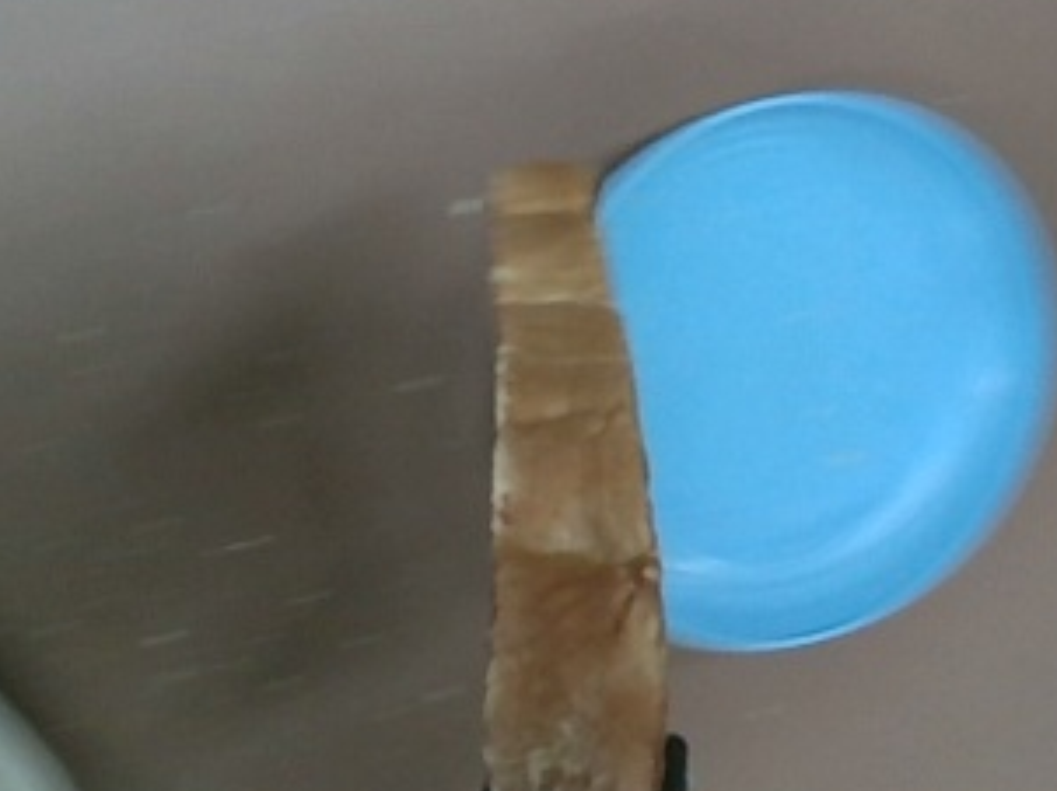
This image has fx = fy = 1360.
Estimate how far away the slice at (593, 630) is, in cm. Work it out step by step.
Physical span ~ 1.7 cm
Edge pixels: (491, 630), (663, 630)
Span in pixels = 663 - 491 = 172 px
Distance = focal length * physical span / span in pixels = 1360 * 1.7 / 172 = 13.4 cm
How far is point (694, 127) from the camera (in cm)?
43.3
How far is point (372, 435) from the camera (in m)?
0.449
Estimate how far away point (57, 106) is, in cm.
39.5
